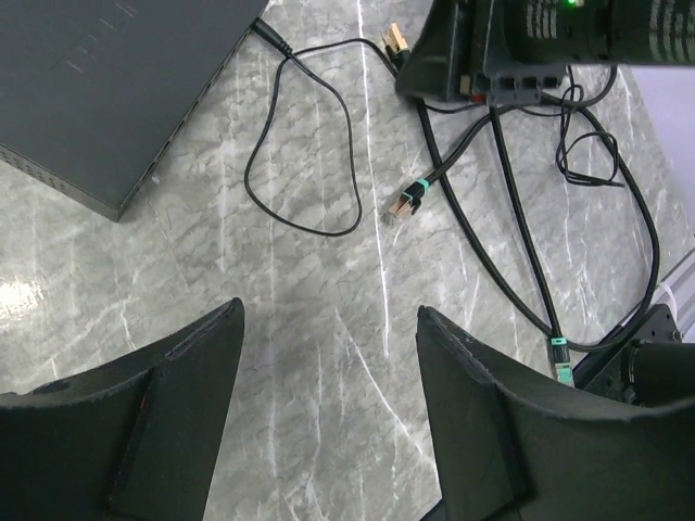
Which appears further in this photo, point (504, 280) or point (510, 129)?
point (510, 129)

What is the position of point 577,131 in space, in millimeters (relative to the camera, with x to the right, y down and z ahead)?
(242, -138, 442)

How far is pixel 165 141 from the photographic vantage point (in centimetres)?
20.7

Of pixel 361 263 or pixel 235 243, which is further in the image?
pixel 361 263

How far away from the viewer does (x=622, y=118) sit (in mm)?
498

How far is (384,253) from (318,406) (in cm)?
10.9

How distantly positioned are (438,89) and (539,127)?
7.31 inches

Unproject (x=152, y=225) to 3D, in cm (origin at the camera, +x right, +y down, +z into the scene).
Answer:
(-10.1, -2.0, 22.0)

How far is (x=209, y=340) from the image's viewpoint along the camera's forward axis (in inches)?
4.51

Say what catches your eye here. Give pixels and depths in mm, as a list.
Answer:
- switch [98,76]: 196 mm
- marble table [272,272]: 249 mm

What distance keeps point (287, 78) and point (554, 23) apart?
0.515 feet

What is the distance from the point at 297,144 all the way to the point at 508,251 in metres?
0.199

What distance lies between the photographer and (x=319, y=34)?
295mm

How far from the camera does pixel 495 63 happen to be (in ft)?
0.751

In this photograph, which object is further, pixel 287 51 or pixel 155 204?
pixel 287 51

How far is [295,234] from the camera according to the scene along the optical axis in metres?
0.261

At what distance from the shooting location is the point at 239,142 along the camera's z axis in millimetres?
252

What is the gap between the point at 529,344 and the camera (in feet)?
1.149
